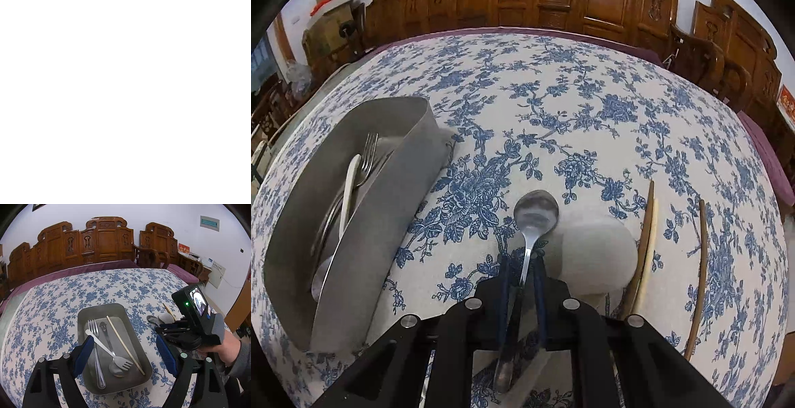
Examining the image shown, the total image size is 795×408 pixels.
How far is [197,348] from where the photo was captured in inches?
4.78

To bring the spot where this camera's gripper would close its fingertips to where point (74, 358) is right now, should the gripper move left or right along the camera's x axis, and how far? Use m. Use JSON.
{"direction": "left", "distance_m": 0.045}

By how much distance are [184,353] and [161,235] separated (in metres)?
1.60

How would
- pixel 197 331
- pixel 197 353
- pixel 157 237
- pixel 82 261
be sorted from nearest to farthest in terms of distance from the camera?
pixel 197 331 → pixel 197 353 → pixel 82 261 → pixel 157 237

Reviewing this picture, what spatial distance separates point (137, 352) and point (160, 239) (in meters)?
1.53

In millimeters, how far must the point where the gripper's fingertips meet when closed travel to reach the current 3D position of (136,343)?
91

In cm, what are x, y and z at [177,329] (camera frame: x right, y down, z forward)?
(11.0, 4.1, 18.1)

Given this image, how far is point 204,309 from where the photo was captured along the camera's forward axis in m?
0.13

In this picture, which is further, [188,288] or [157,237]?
[157,237]

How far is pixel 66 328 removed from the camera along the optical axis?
0.25m

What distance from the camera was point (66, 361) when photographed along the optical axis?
63mm

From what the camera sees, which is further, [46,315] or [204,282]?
[204,282]

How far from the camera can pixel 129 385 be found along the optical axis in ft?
0.52

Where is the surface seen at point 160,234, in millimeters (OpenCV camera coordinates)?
(520, -1140, 1029)

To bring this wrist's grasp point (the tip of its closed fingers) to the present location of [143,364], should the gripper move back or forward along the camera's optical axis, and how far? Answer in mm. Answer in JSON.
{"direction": "forward", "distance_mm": 52}

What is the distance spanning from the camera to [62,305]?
31.6 centimetres

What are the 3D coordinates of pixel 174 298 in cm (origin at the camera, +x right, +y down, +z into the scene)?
(8.2, -2.0, 14.5)

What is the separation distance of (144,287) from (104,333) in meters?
0.30

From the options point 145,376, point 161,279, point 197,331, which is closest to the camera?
point 197,331

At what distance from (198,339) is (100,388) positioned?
8.17 inches

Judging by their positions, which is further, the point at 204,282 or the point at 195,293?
the point at 204,282

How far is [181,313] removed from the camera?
0.466ft

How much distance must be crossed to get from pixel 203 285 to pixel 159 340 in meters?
1.88

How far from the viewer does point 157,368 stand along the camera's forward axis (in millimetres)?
188

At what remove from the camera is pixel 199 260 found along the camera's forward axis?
3.912 ft

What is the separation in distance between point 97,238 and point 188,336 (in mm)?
1282

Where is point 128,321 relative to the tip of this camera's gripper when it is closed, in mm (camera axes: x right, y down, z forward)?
(9, -10, 98)
